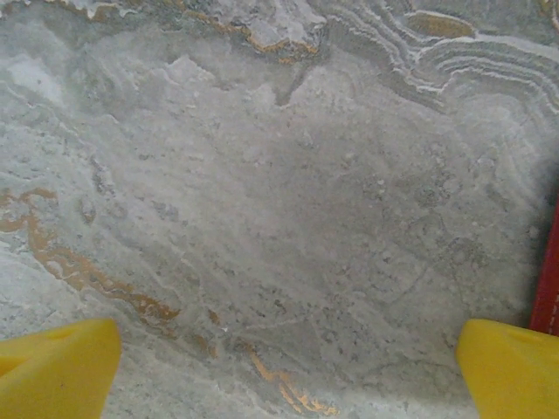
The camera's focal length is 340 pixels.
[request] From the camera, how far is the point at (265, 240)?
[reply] 94 millimetres.
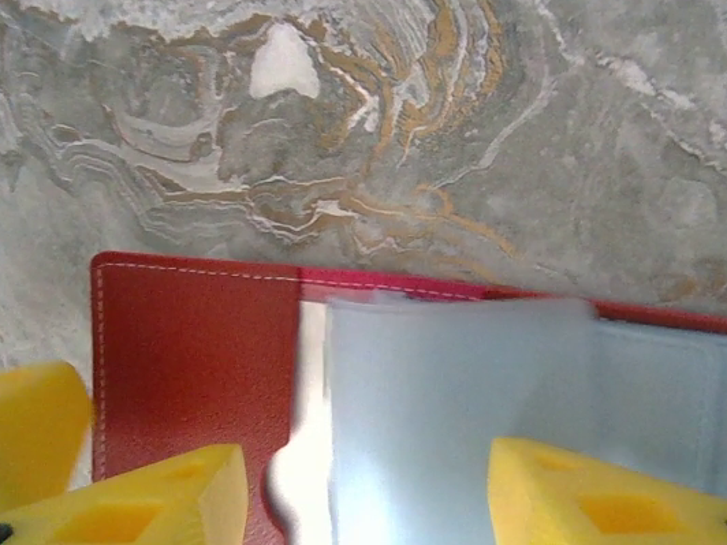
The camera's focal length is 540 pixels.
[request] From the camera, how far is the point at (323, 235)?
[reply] 127 millimetres.
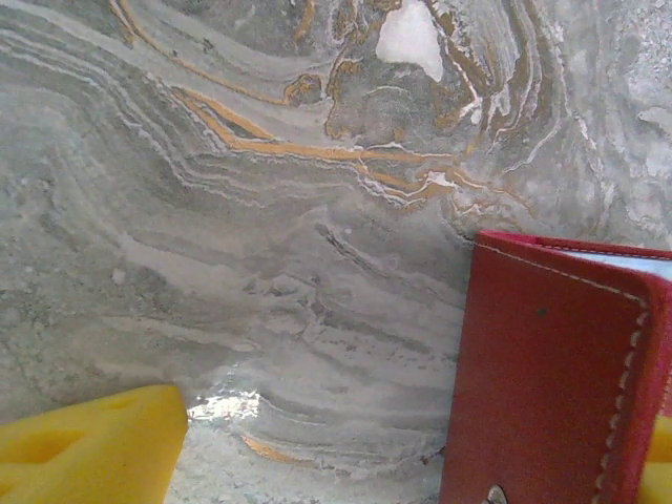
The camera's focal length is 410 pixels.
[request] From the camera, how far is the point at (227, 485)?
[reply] 103 millimetres.
